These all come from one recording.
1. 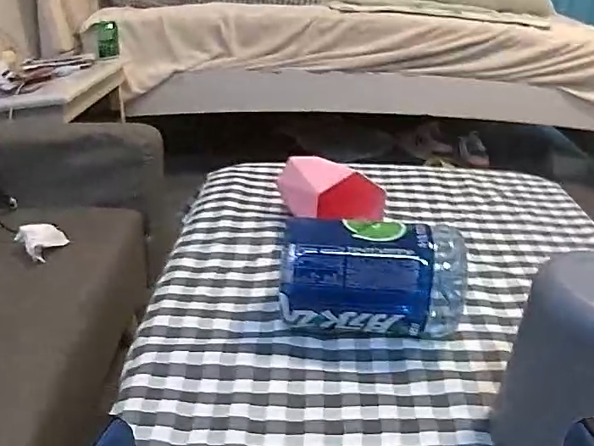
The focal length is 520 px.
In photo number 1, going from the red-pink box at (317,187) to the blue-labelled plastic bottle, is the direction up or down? down
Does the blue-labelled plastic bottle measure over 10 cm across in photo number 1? nope
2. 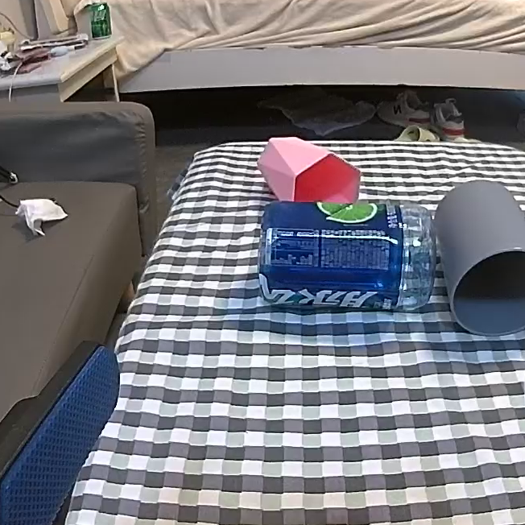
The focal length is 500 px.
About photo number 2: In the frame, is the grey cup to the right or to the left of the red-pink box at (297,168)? right
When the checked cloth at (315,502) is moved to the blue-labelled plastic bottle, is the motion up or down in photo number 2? up
